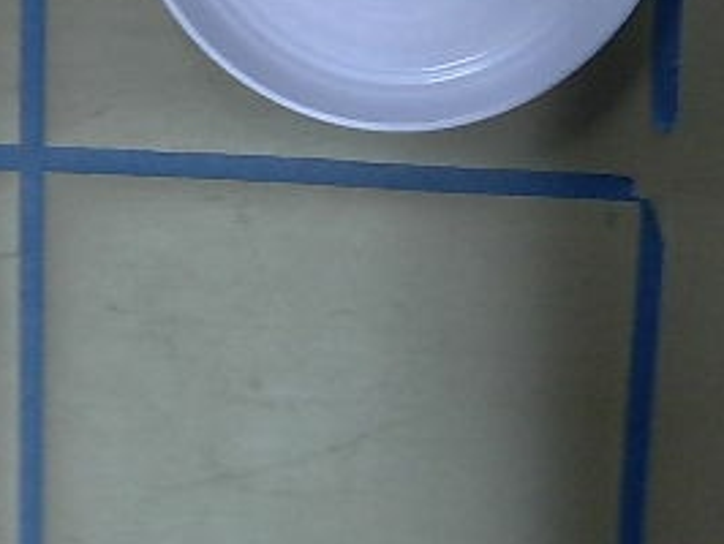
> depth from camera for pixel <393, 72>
46.4 centimetres
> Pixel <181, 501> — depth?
51.5 centimetres
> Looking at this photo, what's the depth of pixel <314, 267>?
49.2 centimetres
